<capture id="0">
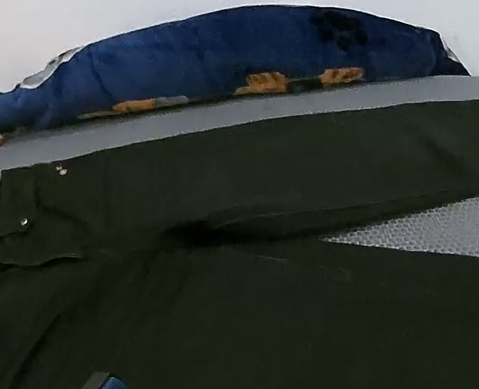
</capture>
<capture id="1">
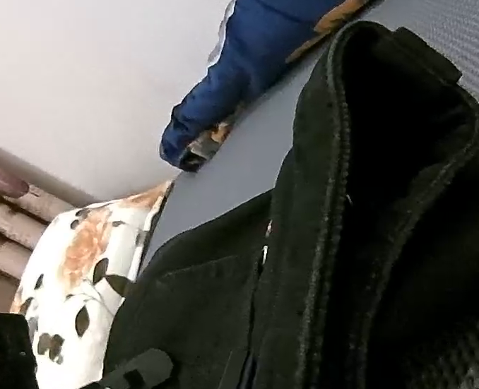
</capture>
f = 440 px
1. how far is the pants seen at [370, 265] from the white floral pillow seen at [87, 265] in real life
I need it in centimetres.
The distance is about 76.8 centimeters.
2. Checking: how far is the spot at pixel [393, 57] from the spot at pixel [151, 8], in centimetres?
Best guess: 60.0 centimeters.
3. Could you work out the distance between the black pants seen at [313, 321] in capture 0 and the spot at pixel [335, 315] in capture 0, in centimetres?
~1.5 centimeters
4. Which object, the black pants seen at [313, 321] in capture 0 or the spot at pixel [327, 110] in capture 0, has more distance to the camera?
I think the spot at pixel [327, 110] in capture 0.
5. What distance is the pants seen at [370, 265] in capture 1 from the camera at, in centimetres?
Approximately 9.3 centimeters.
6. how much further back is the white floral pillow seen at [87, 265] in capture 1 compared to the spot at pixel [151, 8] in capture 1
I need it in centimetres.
About 15.5 centimeters.
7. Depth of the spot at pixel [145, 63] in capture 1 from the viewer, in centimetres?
It's about 73.2 centimeters away.
